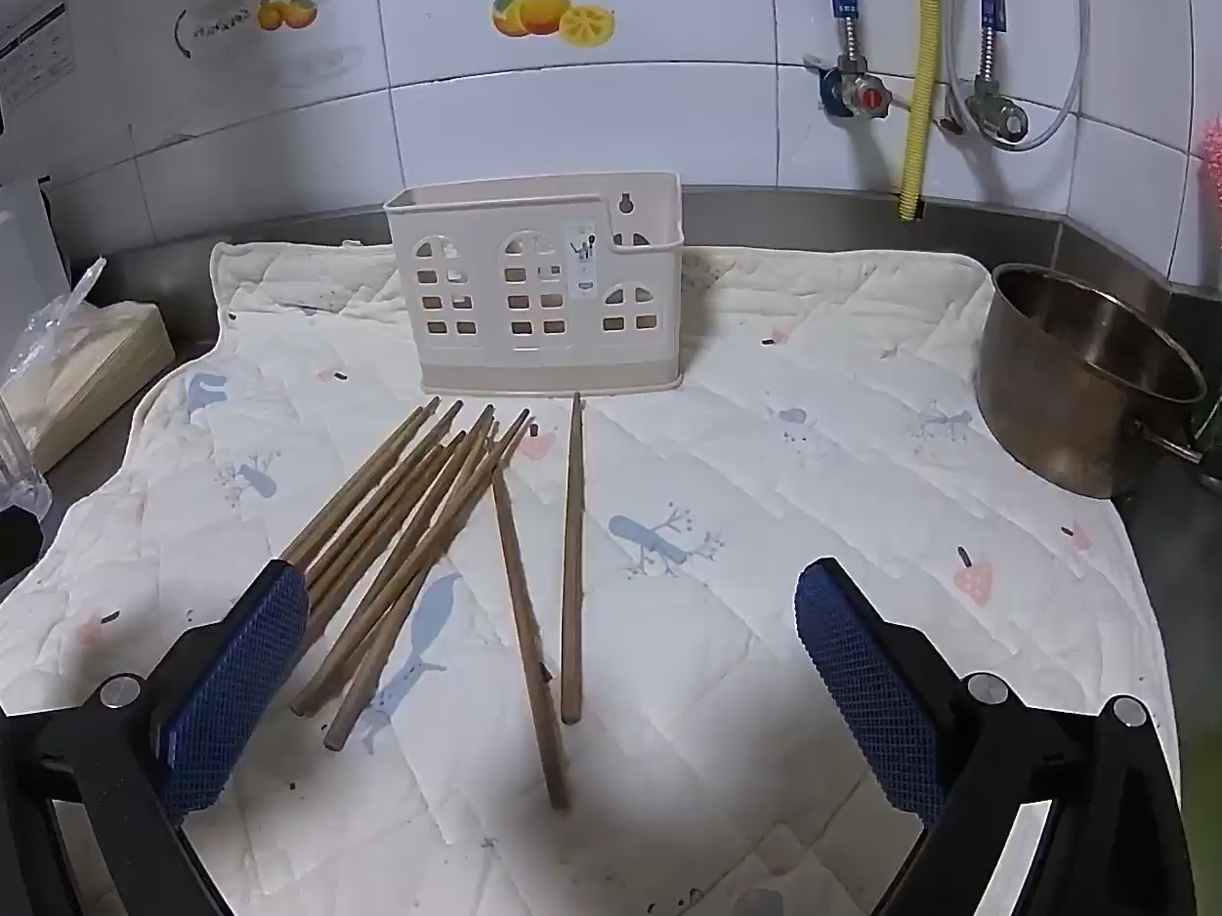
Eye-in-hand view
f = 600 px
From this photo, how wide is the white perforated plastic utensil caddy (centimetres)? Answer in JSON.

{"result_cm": 18.5}

